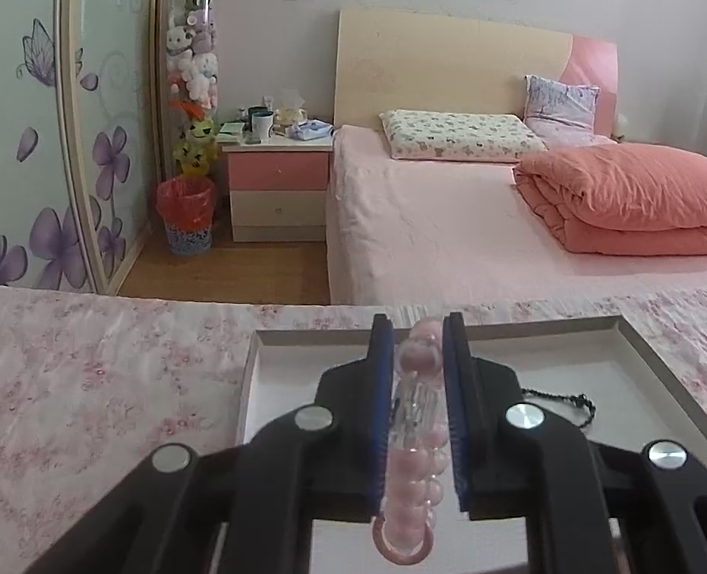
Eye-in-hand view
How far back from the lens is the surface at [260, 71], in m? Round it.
Depth: 2.01 m.

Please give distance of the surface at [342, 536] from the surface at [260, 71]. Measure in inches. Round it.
84 in or so.

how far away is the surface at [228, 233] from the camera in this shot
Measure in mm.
Roughly 2118 mm.

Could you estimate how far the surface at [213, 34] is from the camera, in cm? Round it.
176 cm, roughly.

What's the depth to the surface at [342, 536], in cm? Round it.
25 cm or so.

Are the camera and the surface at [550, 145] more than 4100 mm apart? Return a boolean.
False

